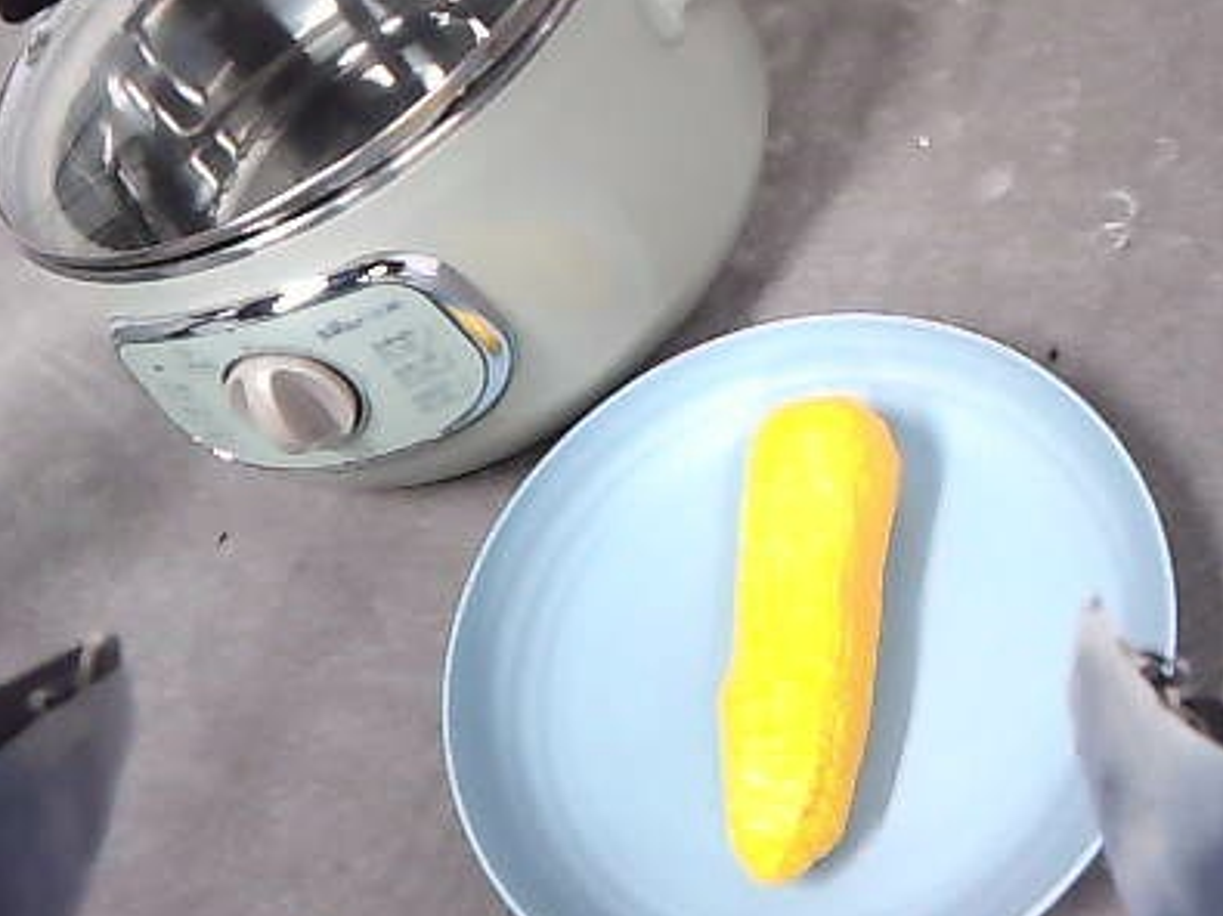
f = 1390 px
(1) Give me the signed offset of the corn from the camera along each of the axes x forward, y right, z up, in centimeters.
Solution: (36.8, 5.6, -2.0)
(2) Express the location of the lid relative to the camera as a 3D vector in centimeters, with the axes being x forward, y right, z up.
Solution: (52.5, -13.7, 12.6)
